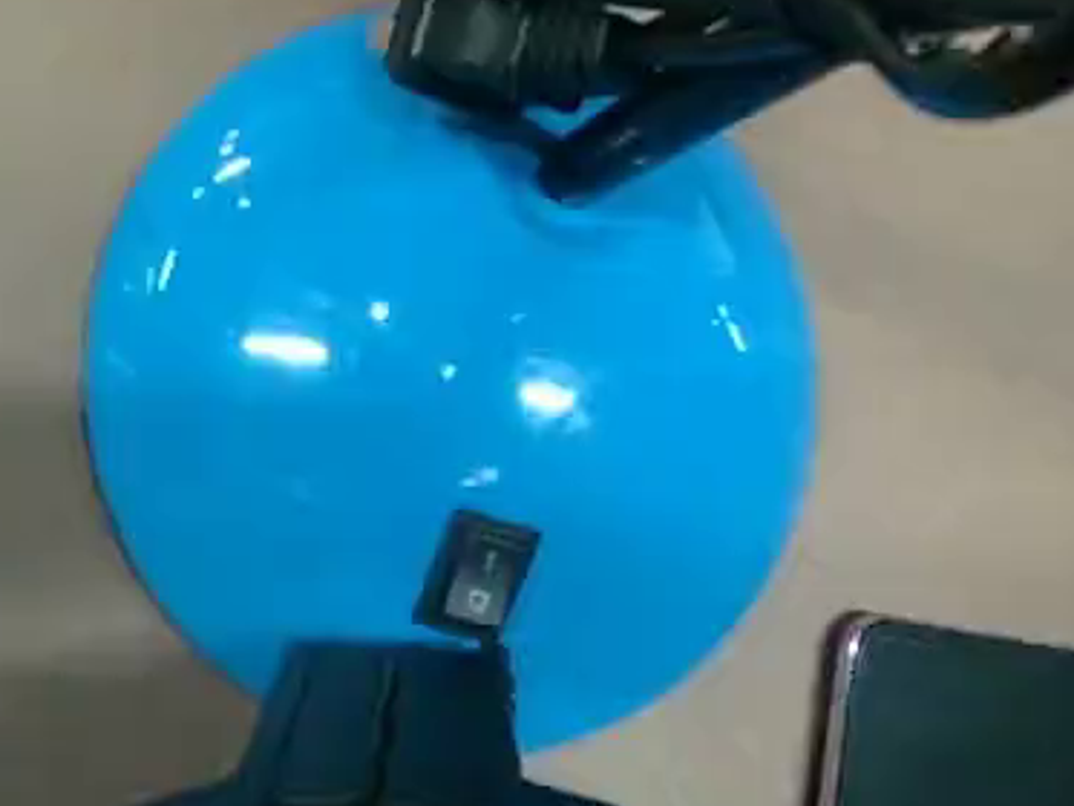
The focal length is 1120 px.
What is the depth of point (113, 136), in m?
0.197
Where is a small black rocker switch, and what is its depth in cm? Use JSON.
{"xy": [476, 580], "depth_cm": 17.2}
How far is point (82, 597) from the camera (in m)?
0.188
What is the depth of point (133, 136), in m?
0.198
